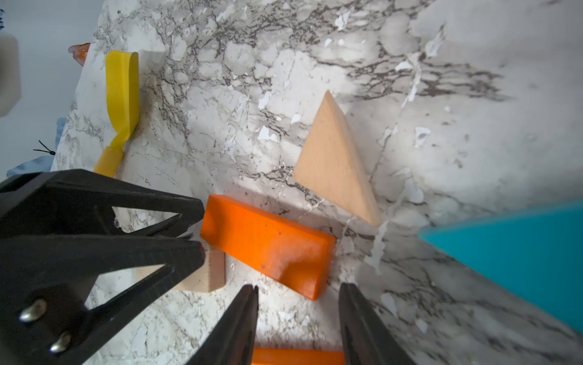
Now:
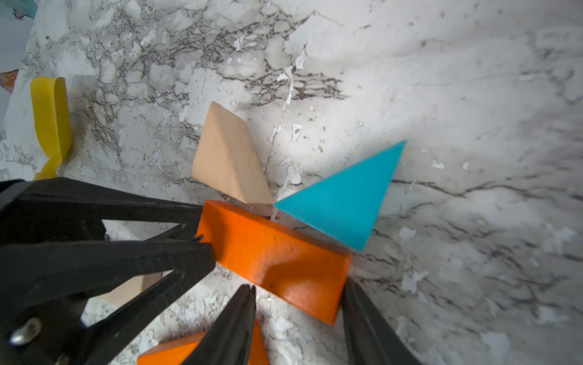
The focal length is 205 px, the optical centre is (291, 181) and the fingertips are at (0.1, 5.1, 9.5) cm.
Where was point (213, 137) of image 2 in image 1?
[329, 137]
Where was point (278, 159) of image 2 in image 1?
[392, 168]
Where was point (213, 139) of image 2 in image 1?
[328, 139]
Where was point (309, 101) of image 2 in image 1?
[445, 99]
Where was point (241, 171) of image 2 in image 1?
[362, 183]
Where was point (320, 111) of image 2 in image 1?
[461, 114]
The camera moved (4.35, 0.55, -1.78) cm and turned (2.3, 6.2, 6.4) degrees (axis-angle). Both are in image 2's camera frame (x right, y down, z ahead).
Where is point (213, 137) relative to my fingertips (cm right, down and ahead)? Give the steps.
Same point in image 1: (329, 137)
Lens distortion: small
Without the rotation = (329, 137) rotated by (-2.3, -6.2, -6.4) degrees = (302, 143)
Shift in x = 302 - 213 = 89 px
Pixels from centre = 302 - 291 = 11 px
Depth = (focal length * move right - pixels from centre * move ahead) / shift = (205 * 4.35 - 11 * (-1.78)) / 89 = (891.75 - (-19.58)) / 89 = 911.33 / 89 = 10.2 cm
Right of the camera ≈ -3.9 cm
Down from the camera ≈ -2.0 cm
From the fingertips = (right, down, depth) - fingertips = (-3.9, -2.0, 10.2) - (0.1, 5.1, 9.5) = (-4.0, -7.1, 0.7) cm
Would the fingertips close on that exact spot? no
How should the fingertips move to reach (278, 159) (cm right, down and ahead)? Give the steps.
Same point in image 1: (392, 168)
Lens distortion: small
Without the rotation = (392, 168) rotated by (-2.3, -6.2, -6.4) degrees = (364, 167)
Shift in x = 364 - 278 = 86 px
Pixels from centre = 364 - 291 = 73 px
Depth = (focal length * move right - pixels from centre * move ahead) / shift = (205 * 4.35 - 73 * (-1.78)) / 86 = (891.75 - (-129.94)) / 86 = 1021.69 / 86 = 11.9 cm
Right of the camera = (x - centre x) * depth / focal length = (278 - 291) * 11.9 / 205 = -0.8 cm
Down from the camera = (y - centre y) * depth / focal length = (159 - 181) * 11.9 / 205 = -1.3 cm
From the fingertips = (right, down, depth) - fingertips = (-0.8, -1.3, 11.9) - (0.1, 5.1, 9.5) = (-0.9, -6.4, 2.4) cm
Would the fingertips close on that exact spot? no
